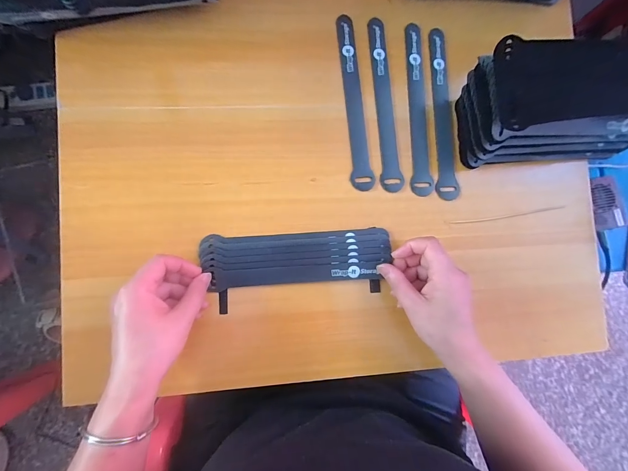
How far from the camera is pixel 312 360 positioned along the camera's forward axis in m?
0.32

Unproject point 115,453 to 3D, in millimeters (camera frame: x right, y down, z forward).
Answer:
(-150, 165, 227)

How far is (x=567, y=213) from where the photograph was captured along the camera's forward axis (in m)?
0.37

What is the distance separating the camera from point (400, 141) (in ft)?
1.15

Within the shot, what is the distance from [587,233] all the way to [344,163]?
0.32m

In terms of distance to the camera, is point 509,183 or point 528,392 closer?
point 509,183

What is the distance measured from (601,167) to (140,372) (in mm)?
728

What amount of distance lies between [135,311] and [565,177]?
50.3cm

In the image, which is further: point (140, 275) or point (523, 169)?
point (523, 169)

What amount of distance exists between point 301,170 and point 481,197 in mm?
215

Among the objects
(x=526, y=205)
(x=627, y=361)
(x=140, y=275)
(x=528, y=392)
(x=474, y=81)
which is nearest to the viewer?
(x=140, y=275)

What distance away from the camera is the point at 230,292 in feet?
1.03

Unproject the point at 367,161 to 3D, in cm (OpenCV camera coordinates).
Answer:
(6.1, -8.4, 34.1)

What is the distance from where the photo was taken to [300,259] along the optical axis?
1.063 feet

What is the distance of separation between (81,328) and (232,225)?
183 millimetres

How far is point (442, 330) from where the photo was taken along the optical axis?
0.917 ft

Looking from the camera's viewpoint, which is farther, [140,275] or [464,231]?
[464,231]

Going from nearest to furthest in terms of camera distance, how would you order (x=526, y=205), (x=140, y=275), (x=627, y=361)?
(x=140, y=275), (x=526, y=205), (x=627, y=361)

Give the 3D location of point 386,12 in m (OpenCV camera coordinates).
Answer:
(0.089, -0.275, 0.368)

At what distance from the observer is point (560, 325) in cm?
35.4

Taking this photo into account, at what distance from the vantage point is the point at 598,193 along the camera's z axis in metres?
0.44

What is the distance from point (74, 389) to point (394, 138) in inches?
16.84

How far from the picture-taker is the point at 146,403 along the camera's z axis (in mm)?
240
